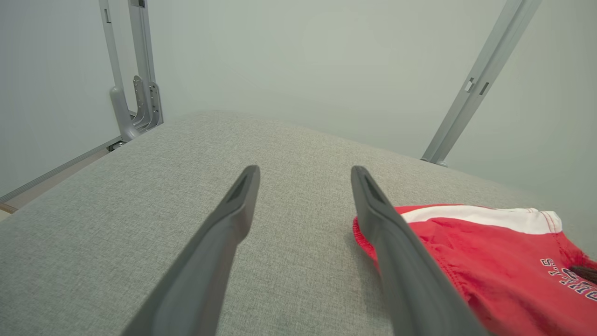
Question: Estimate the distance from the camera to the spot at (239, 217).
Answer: 3.3in

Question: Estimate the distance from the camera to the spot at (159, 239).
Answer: 7.6in

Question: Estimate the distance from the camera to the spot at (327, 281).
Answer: 7.5in

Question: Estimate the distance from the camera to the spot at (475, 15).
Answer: 19.6in

